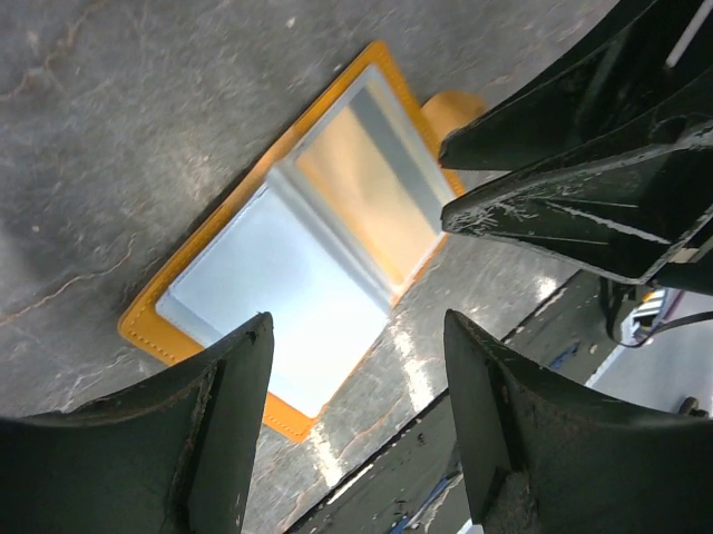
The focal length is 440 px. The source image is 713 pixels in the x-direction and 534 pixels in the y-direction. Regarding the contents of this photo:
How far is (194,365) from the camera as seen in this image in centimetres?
9.7

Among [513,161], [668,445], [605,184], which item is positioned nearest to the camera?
[668,445]

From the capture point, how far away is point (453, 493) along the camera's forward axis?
299 millimetres

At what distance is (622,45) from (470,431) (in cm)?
14.4

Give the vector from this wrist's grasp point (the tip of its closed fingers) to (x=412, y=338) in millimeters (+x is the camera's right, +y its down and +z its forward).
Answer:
(30, 21, 100)

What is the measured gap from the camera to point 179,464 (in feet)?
0.238

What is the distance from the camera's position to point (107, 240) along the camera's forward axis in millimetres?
146

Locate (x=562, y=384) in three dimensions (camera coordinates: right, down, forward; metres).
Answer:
(0.039, 0.023, 0.086)

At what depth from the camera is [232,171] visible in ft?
0.549

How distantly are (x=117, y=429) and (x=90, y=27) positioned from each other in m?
0.133

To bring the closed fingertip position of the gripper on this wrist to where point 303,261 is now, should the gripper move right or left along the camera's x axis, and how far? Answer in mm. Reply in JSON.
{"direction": "left", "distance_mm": 23}

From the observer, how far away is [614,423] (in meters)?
0.052

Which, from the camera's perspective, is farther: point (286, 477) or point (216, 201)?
point (286, 477)

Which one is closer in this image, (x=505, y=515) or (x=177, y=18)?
(x=505, y=515)

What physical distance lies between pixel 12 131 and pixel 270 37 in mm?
92

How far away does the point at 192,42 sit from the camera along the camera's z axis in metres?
0.150

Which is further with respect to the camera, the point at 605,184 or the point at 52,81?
the point at 605,184

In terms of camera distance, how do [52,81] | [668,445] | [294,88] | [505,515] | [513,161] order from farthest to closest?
[513,161] → [294,88] → [52,81] → [505,515] → [668,445]

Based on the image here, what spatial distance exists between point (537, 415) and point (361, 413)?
0.177 m

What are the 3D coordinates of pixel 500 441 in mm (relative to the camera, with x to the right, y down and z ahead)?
(28, 35, 89)

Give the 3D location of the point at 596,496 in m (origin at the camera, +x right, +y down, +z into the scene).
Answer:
(0.031, 0.030, 0.057)

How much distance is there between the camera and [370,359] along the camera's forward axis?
232 mm

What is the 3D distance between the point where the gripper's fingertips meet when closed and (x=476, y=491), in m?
0.062

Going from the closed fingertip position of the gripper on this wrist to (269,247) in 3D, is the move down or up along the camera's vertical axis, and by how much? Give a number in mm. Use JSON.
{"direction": "up", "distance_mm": 28}

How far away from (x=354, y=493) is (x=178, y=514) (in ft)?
0.636

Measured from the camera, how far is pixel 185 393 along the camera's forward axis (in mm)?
80

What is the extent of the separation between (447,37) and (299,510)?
0.253 meters
